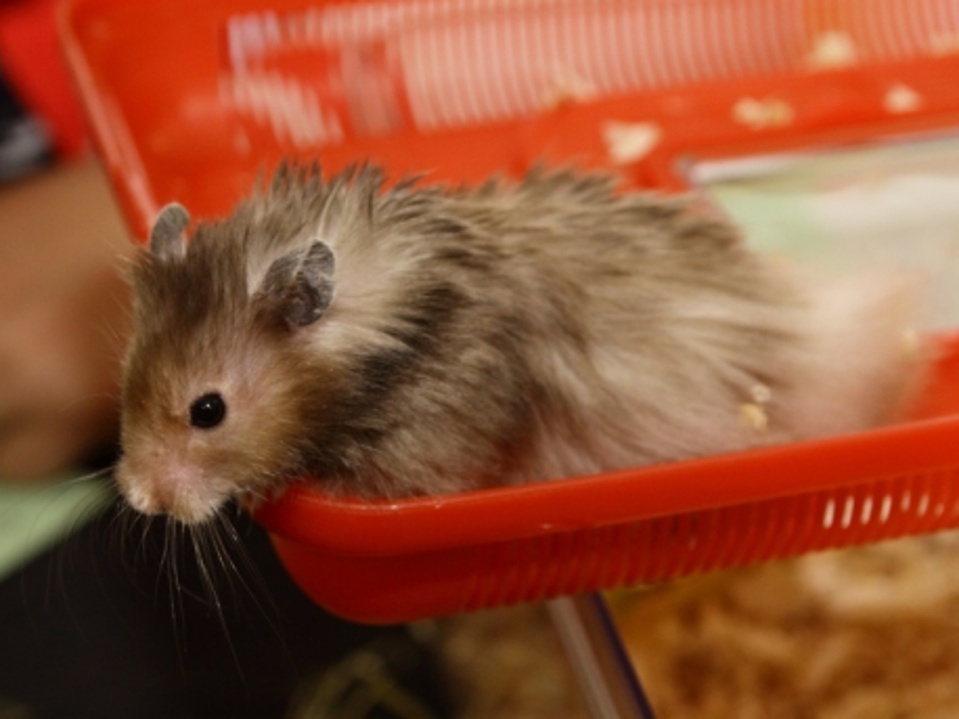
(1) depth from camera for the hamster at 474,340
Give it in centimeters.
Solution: 26 cm.
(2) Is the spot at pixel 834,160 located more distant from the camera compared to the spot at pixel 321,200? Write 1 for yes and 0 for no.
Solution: 1
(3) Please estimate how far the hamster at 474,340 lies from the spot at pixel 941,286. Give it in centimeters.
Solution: 11 cm.
